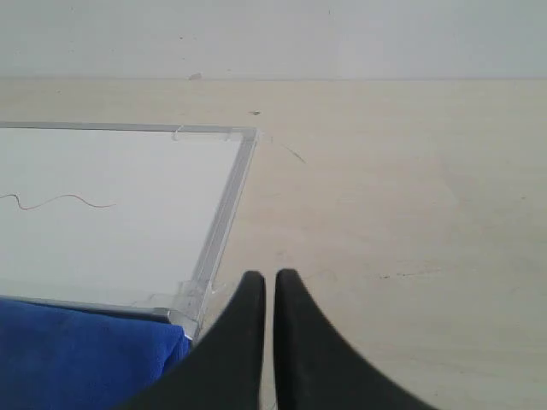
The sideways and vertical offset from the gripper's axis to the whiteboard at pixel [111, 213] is 15.5cm to the left and 9.8cm down.
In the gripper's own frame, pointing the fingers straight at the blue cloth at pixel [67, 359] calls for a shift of 12.1cm to the left and 11.3cm down.
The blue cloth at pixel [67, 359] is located 19.4cm from the end effector's fingertips.
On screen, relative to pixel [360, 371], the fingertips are higher.
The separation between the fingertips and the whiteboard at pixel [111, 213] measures 33.6cm.
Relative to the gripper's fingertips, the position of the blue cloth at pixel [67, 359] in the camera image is lower.
